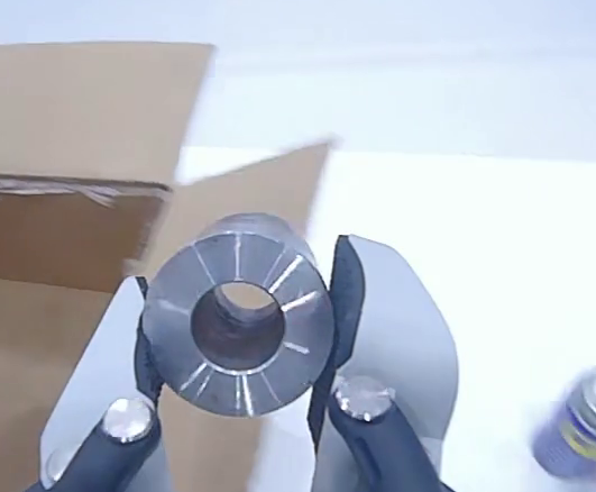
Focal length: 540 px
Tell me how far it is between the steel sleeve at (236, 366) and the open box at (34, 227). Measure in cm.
They're about 36.0 centimeters apart.
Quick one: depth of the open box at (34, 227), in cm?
Looks like 41.4 centimeters.
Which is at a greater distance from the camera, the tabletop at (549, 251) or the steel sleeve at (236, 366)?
The tabletop.
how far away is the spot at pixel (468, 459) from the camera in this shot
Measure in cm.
About 38.2 centimeters.
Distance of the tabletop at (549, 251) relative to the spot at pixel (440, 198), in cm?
I'd say 10.1 centimeters.
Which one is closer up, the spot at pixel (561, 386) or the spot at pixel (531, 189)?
That would be the spot at pixel (561, 386).
